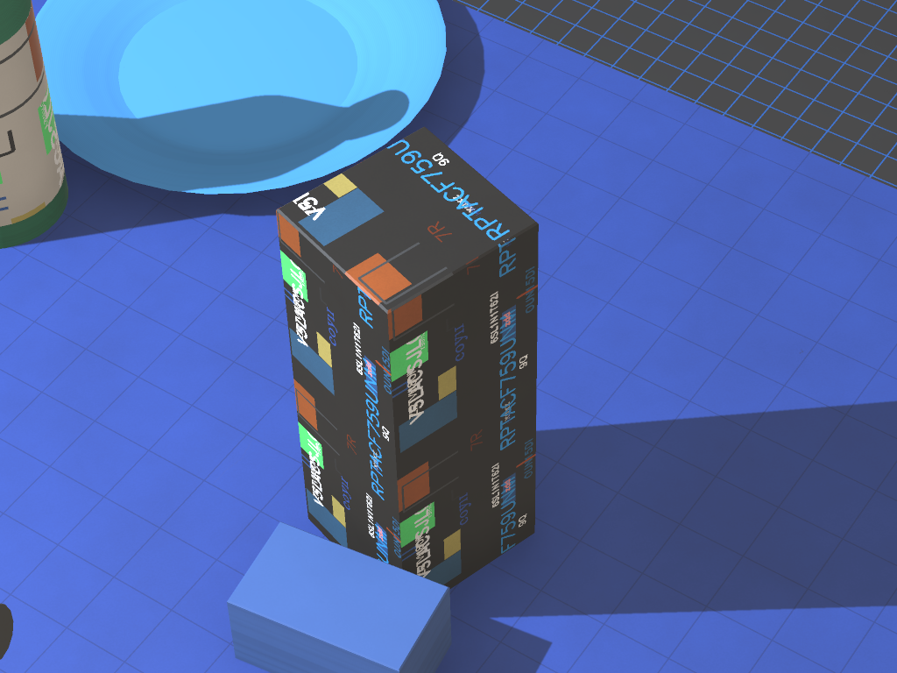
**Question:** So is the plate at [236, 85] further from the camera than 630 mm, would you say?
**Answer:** Yes

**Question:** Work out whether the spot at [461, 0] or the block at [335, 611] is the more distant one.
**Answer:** The spot at [461, 0]

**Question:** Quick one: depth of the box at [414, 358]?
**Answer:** ~888 mm

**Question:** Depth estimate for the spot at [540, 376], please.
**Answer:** ~1090 mm

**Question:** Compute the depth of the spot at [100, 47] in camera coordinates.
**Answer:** ~1235 mm

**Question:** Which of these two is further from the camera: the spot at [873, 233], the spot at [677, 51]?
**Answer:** The spot at [677, 51]

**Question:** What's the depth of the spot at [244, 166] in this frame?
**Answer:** ~1169 mm

